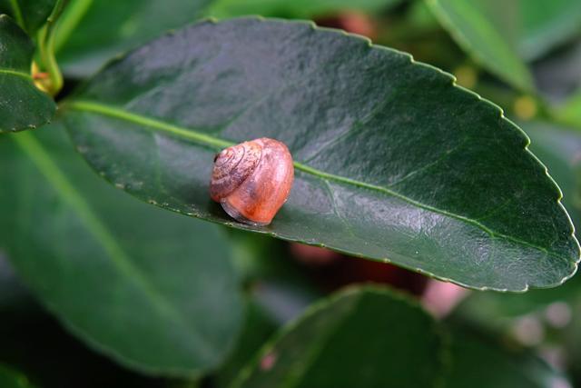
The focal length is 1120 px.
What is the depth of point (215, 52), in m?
0.16
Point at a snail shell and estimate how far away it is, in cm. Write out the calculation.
Location: (252, 180)
Opposite edges: (228, 213), (280, 142)
Span in the image = √((280 − 228)² + (213 − 142)²) = 88 px
Actual span ≈ 1.2 cm
Depth = focal length × actual span / span in the image = 1120 × 1.2 / 88 = 15.3 cm
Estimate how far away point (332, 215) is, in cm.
14.7
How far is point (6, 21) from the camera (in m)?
0.14
